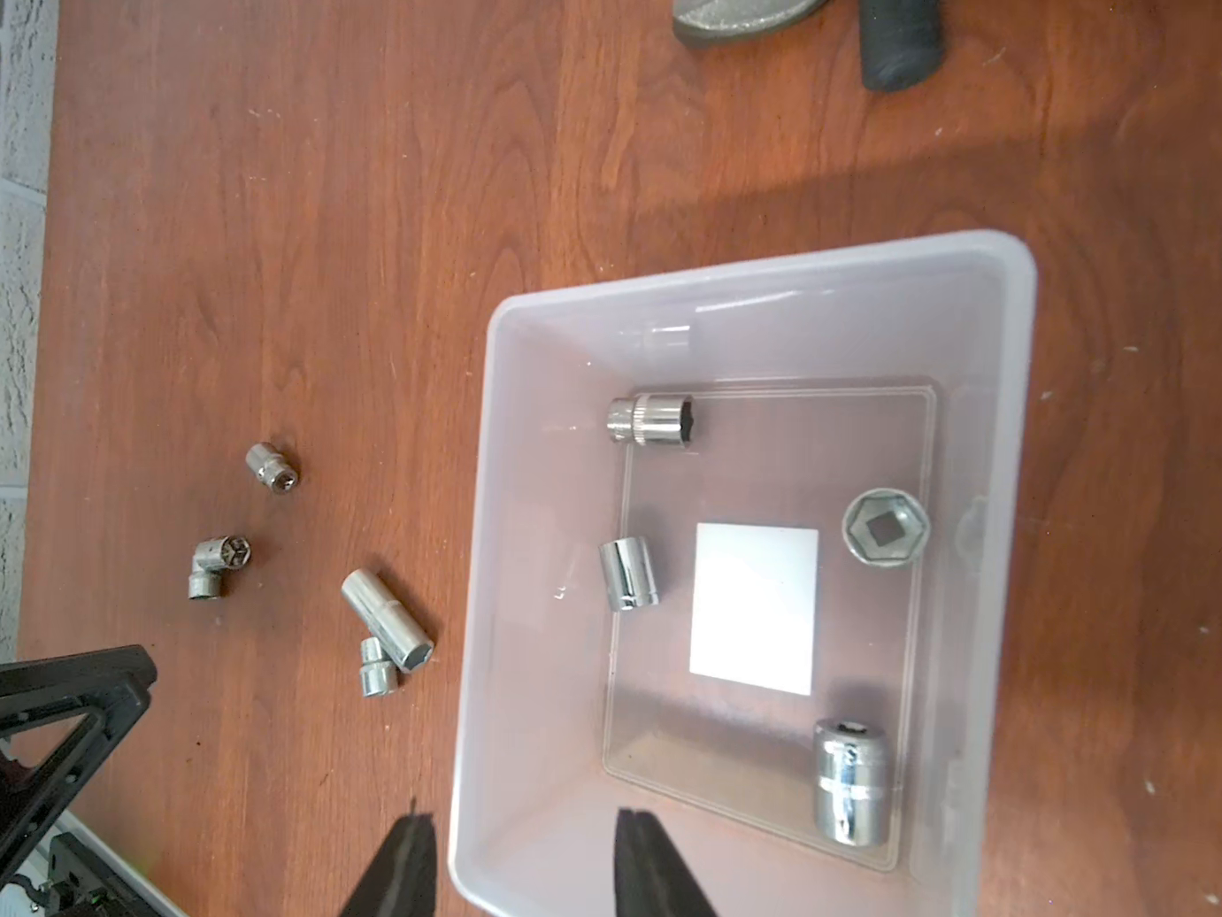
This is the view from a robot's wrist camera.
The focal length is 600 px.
> Of the translucent storage box and the small socket at x=265, y=461, which one is farther from the camera?
The small socket
> Would the white square make it through a 0.02 m-wide passage?
No
> Which is further into the scene, the white square or the longer socket at x=407, y=645?
The longer socket
